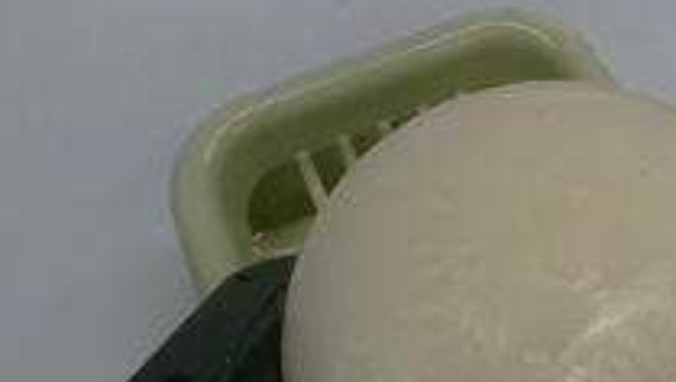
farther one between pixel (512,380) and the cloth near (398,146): not in frame
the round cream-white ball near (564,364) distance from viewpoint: 0.062 metres
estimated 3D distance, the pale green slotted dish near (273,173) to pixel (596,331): 0.090 metres
